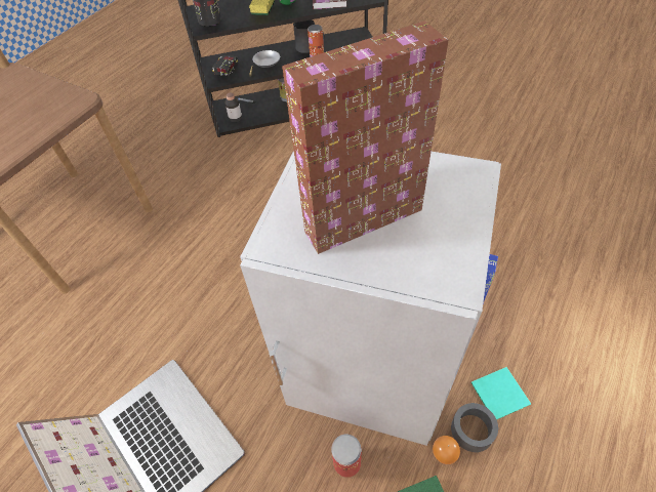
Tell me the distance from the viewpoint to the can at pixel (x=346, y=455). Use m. 1.07 metres.
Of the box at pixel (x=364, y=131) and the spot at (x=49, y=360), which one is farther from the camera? The spot at (x=49, y=360).
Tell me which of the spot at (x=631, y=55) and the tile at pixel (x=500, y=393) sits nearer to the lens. The tile at pixel (x=500, y=393).
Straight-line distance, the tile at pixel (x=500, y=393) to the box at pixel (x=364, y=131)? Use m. 0.91 metres.
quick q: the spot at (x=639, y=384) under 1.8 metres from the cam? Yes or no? Yes.
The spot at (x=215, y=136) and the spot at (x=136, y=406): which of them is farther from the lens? The spot at (x=215, y=136).
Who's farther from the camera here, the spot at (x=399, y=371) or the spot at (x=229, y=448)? The spot at (x=229, y=448).
